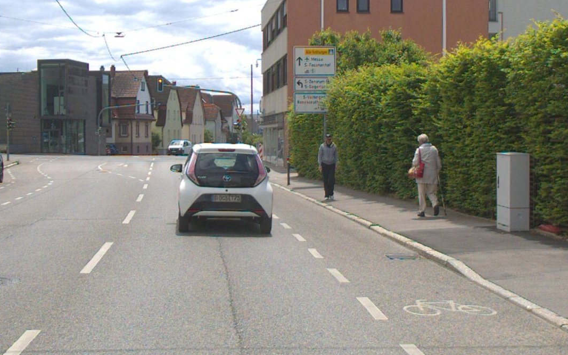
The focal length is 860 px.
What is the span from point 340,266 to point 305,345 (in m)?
4.34

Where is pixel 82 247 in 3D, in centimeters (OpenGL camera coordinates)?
(-291, -97, -1235)

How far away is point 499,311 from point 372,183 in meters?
15.8

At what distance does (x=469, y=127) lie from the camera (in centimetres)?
1697

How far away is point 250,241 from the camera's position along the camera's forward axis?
44.9 feet

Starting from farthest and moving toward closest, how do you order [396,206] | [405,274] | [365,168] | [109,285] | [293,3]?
[293,3]
[365,168]
[396,206]
[405,274]
[109,285]

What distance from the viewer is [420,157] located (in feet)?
55.9

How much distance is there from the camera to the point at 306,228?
15739 millimetres

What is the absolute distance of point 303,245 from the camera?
43.3 feet

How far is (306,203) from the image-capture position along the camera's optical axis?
22393 mm

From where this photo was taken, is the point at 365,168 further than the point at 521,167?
Yes

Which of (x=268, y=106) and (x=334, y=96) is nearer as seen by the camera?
(x=334, y=96)

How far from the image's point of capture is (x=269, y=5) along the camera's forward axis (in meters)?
57.4

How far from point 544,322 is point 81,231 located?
893 cm

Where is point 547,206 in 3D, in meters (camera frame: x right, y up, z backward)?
(4.08, -0.42, -13.56)

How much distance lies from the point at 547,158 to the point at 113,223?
776 cm

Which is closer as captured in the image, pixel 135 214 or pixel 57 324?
pixel 57 324

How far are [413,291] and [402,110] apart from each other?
11860 millimetres

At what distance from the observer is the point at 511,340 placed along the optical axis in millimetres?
6983

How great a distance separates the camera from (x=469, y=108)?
16.4 meters

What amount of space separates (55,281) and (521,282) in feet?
17.0

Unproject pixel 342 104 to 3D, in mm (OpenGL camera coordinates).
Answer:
(1712, 2043, -25313)

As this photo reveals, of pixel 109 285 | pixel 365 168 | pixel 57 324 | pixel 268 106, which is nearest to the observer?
pixel 57 324
